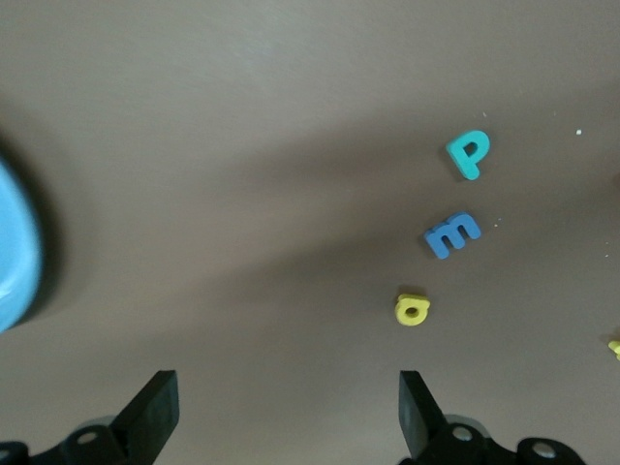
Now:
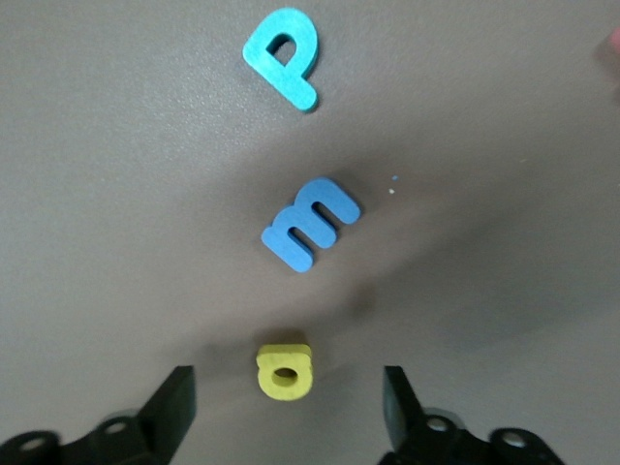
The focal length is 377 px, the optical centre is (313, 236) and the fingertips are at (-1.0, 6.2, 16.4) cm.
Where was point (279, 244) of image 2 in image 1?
[435, 243]
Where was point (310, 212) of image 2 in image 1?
[456, 229]
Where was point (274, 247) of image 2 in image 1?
[432, 244]
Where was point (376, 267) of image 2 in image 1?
[478, 263]
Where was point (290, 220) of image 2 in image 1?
[444, 231]
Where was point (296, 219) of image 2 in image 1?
[448, 231]
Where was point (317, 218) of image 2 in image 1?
[458, 233]
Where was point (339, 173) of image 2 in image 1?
[475, 212]
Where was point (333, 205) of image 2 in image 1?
[468, 228]
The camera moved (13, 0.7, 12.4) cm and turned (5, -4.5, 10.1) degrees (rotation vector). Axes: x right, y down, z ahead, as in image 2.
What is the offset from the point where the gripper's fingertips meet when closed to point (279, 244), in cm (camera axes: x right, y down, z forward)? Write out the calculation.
Match in image 1: (435, 243)
Lens distortion: small
Corrected for the turn = (435, 243) rotated by (-5, 4.5, -10.1) degrees = (471, 252)
Disparity in x = 471 - 279 = 192 px
Pixels from centre = 471 - 313 = 158 px
Depth = (focal length · move right - pixels from centre · move ahead) / disparity = (377 · 13 - 158 · 12.4) / 192 = (4901 - 1959.2) / 192 = 2941.8 / 192 = 15.3 cm
Right of the camera = (x - centre x) · depth / focal length = (279 - 313) · 15.3 / 377 = -1.4 cm
Down from the camera = (y - centre y) · depth / focal length = (244 - 236) · 15.3 / 377 = 0.3 cm
From the fingertips = (right, down, depth) - fingertips = (-1.4, 0.3, 15.3) - (-1.0, 6.2, 16.4) = (-0.4, -5.9, -1.1) cm
Between the fingers? no
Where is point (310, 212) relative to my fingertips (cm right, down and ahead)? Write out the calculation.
Match in image 1: (456, 229)
Lens distortion: small
Corrected for the turn = (456, 229) rotated by (-5, 4.5, -10.1) degrees = (490, 234)
Disparity in x = 490 - 310 = 180 px
Pixels from centre = 490 - 313 = 177 px
Depth = (focal length · move right - pixels from centre · move ahead) / disparity = (377 · 13 - 177 · 12.4) / 180 = (4901 - 2194.8) / 180 = 2706.2 / 180 = 15.0 cm
Right of the camera = (x - centre x) · depth / focal length = (310 - 313) · 15.0 / 377 = -0.1 cm
Down from the camera = (y - centre y) · depth / focal length = (212 - 236) · 15.0 / 377 = -1.0 cm
From the fingertips = (right, down, depth) - fingertips = (-0.1, -1.0, 15.0) - (-1.0, 6.2, 16.4) = (0.9, -7.2, -1.4) cm
Between the fingers? no
